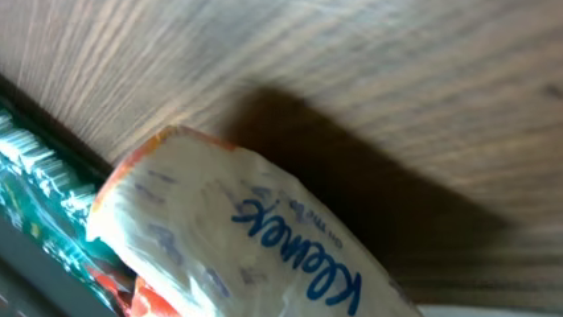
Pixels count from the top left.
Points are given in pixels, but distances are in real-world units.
Give an estimate of the distance between the point at 435,309 and the point at 23,301.
0.362 m
How far do you reckon the point at 245,97 is from the point at 192,185?
0.018 m
Let me know the depth of the point at 230,21.
0.065 m
